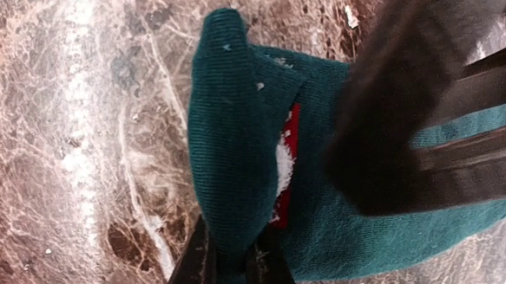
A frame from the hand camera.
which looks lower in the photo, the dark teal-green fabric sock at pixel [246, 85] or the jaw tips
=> In the photo, the jaw tips appear lower than the dark teal-green fabric sock at pixel [246, 85].
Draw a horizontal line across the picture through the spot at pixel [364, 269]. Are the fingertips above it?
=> Yes.
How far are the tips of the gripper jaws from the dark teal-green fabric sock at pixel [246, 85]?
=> Looks like 0.041 m.
